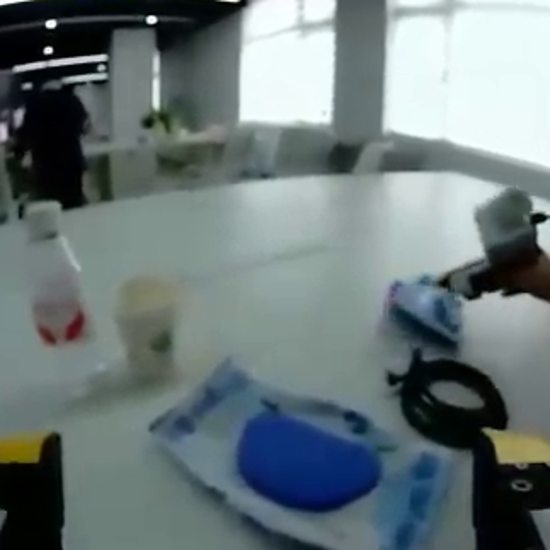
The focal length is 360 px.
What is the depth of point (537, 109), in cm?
163.2
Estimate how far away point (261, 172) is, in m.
2.596
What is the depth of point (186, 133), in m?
3.384
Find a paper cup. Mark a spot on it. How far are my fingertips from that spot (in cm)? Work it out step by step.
Where the fingertips would meet: at (258, 422), depth ≈ 12.4 cm
Paper cup: at (145, 314), depth ≈ 29.2 cm
Ahead = object depth - fingertip depth = 29.2 - 12.4 = 16.8 cm
Right of the fingertips ≈ -9.8 cm
Down from the fingertips ≈ -2.5 cm
Total distance = sqrt(ahead^2 + right^2 + down^2) = sqrt(16.8^2 + (-9.8)^2 + (-2.5)^2) = 19.6 cm
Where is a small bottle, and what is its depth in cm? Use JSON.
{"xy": [58, 310], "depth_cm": 25.6}
